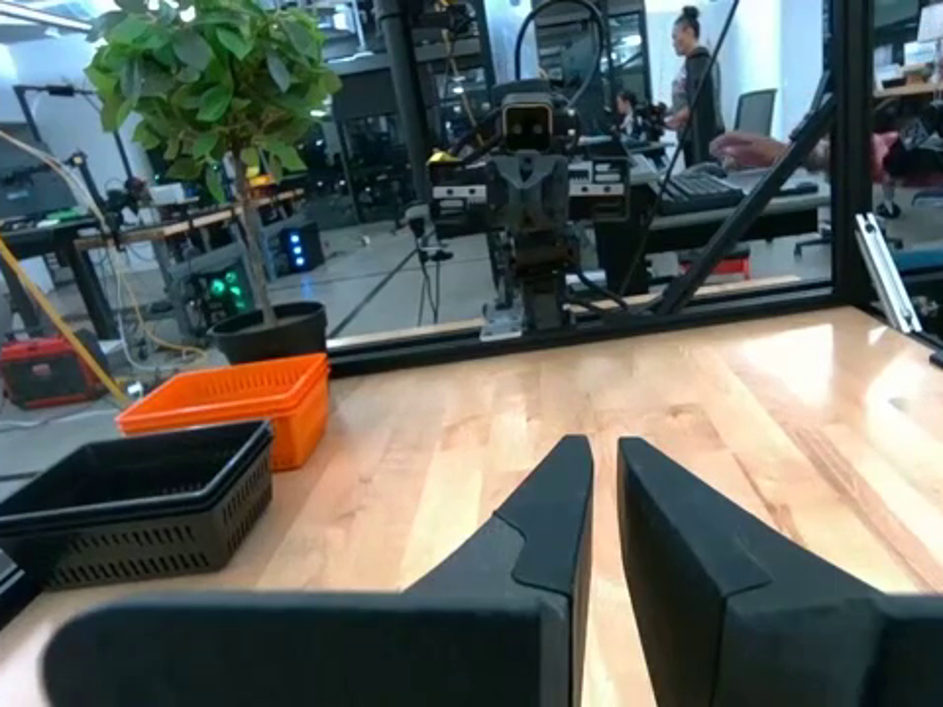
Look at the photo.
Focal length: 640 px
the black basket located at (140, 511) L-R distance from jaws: 10.3 inches to the left
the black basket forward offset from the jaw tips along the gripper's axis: 9.5 inches
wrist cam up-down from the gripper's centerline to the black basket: 6.7 inches down
